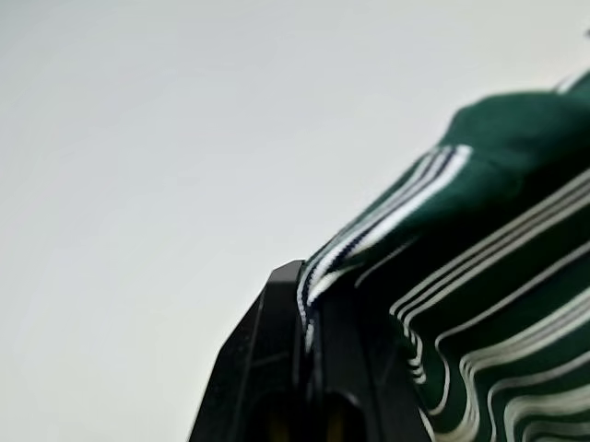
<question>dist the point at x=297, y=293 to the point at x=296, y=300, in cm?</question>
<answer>0.2 cm</answer>
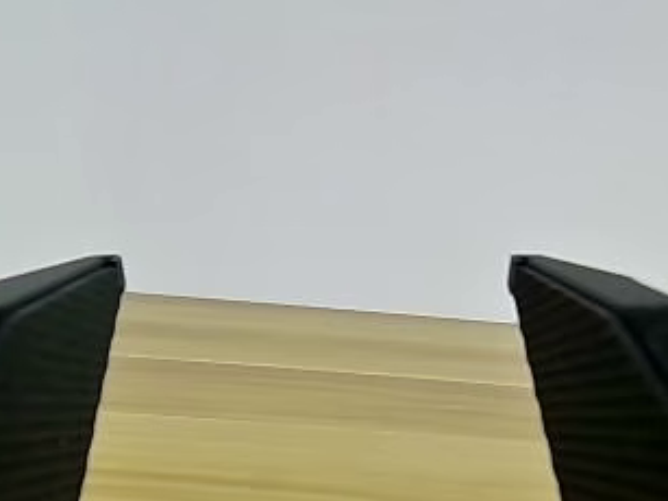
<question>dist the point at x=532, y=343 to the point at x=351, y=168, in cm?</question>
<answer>57.0 cm</answer>
